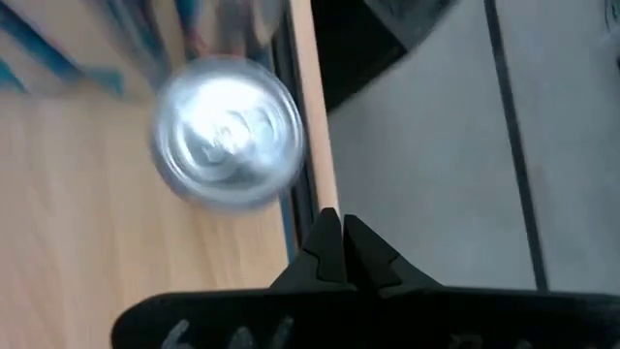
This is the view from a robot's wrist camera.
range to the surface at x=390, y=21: 62 cm
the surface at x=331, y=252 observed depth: 7 cm
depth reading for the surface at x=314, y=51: 29 cm
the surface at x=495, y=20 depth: 145 cm
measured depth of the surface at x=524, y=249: 132 cm
